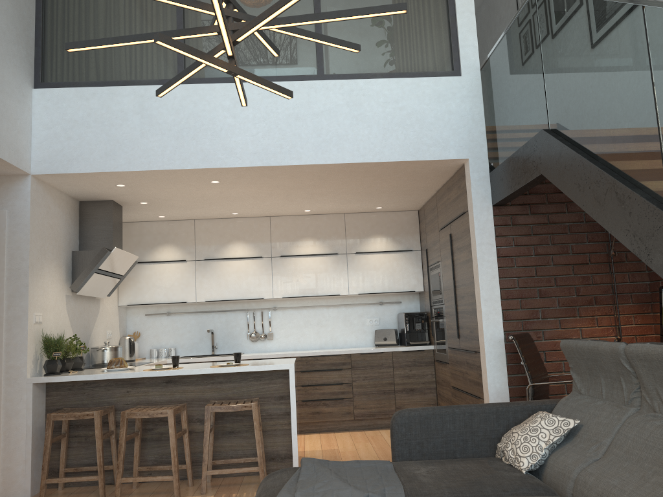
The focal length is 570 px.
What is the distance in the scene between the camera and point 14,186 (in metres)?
4.44

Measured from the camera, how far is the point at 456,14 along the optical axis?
15.7 ft

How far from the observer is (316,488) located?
96.2 inches

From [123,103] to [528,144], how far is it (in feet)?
10.1

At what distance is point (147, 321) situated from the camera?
670 centimetres

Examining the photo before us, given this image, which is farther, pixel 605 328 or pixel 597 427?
pixel 605 328

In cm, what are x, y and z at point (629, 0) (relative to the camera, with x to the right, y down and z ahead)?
(139, -115, 267)

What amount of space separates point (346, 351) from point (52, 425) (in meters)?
2.99

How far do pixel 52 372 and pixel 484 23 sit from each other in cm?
707

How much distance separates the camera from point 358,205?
20.5ft

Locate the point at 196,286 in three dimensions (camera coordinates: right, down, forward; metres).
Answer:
(-1.52, 0.43, 6.46)

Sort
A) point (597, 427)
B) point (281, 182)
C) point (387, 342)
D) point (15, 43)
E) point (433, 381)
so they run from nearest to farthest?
point (597, 427)
point (15, 43)
point (281, 182)
point (433, 381)
point (387, 342)

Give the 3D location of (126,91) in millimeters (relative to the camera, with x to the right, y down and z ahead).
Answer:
(-1635, -1253, 4581)

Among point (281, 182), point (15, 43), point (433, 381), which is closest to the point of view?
point (15, 43)

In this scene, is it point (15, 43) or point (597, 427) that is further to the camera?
point (15, 43)

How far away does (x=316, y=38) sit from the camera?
2.14 meters

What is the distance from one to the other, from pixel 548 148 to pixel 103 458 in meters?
3.67

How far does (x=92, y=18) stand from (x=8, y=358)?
277 centimetres

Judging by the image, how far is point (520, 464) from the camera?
2.69m

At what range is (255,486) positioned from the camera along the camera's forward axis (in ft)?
13.6

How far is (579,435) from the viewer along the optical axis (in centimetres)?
269

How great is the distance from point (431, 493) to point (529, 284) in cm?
250

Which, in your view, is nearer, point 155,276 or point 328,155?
point 328,155
